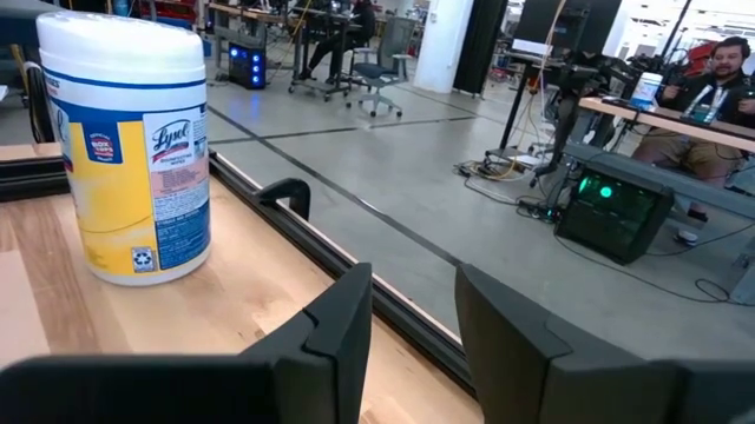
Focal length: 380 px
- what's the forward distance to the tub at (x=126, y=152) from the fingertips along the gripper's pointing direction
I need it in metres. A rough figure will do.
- Close to 0.18 m.
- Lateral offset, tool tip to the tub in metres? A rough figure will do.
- Maybe 0.20 m left.
